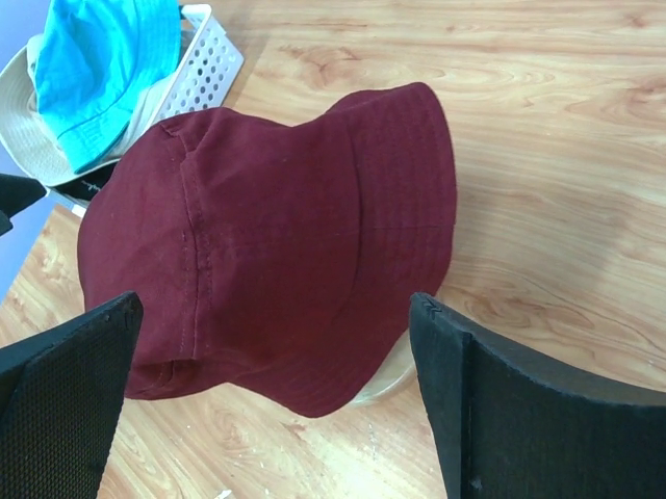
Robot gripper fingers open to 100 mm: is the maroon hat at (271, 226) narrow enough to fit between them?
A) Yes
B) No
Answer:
B) No
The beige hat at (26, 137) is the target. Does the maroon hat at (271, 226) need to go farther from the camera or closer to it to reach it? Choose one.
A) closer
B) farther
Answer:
B) farther
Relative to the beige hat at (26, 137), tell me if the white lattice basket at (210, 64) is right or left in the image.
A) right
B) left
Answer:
A) right
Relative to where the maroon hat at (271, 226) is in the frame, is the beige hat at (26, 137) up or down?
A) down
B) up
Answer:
B) up
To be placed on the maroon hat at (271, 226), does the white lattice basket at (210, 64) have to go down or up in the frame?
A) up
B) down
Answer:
B) down
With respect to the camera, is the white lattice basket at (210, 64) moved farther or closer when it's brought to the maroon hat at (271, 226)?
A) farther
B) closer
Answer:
B) closer
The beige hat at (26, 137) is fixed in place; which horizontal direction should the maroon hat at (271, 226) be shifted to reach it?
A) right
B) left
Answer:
B) left
